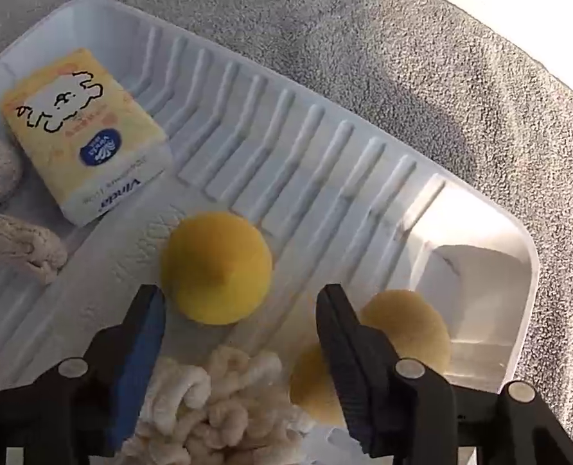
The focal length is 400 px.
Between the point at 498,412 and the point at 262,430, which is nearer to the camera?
the point at 498,412

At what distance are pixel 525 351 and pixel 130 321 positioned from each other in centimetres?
18.4

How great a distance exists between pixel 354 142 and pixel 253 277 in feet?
0.253

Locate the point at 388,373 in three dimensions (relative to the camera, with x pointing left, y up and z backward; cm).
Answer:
(-2.3, -3.1, -8.2)

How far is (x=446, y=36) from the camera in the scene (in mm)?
250

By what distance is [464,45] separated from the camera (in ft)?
0.813

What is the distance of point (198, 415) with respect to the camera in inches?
4.20

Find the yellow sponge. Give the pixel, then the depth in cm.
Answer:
[219, 276], 11.9 cm

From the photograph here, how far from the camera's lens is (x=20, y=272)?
140 mm

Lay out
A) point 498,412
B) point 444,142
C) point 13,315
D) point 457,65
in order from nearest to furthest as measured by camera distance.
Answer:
point 498,412, point 13,315, point 444,142, point 457,65

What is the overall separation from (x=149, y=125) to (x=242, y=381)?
103 millimetres

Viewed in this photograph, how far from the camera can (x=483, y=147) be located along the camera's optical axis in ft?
0.696

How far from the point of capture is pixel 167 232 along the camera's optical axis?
16.0 cm

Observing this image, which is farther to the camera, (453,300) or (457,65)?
(457,65)

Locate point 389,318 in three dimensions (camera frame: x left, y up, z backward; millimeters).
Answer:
(-35, -29, -127)

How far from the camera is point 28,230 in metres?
0.124

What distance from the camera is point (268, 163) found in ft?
0.589

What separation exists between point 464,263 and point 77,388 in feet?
0.544
